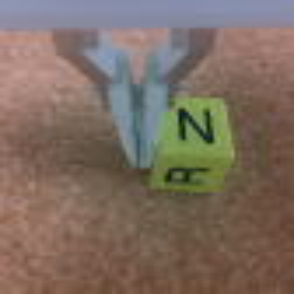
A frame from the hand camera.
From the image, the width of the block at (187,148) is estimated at 4 cm.
